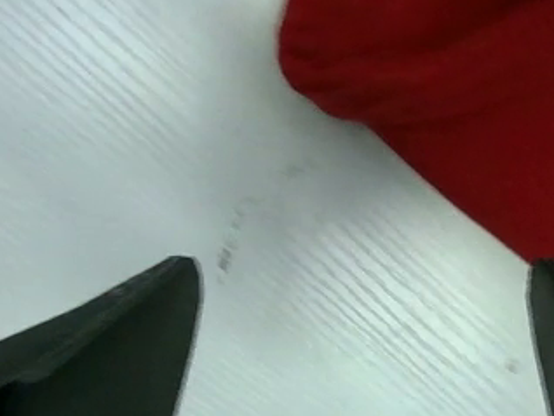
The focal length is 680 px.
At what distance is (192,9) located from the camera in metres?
0.175

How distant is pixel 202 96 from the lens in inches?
7.11

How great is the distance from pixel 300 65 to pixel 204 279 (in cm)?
6.5

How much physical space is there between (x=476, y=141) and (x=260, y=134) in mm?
59

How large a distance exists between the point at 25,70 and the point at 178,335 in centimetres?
8.7

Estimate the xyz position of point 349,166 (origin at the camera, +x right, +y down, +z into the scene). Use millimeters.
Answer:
(20, -12, 184)

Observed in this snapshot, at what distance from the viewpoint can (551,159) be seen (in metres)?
0.179

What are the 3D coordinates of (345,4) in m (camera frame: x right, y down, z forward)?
(0.017, -0.052, 0.170)

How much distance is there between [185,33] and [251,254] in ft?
0.201

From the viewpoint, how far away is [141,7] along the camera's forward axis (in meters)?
0.176

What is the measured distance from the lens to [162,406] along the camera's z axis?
4.97 inches

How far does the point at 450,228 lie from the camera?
187mm

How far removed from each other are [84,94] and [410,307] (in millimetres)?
106

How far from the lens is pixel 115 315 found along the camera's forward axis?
11.0 centimetres

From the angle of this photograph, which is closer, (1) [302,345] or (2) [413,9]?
(2) [413,9]

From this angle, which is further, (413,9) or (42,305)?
(42,305)

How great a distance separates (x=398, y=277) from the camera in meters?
0.191

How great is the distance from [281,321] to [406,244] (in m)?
0.042

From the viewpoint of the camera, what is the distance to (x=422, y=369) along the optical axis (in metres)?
0.199

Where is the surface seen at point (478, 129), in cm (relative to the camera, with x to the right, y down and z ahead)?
(5.5, -2.2, 17.7)
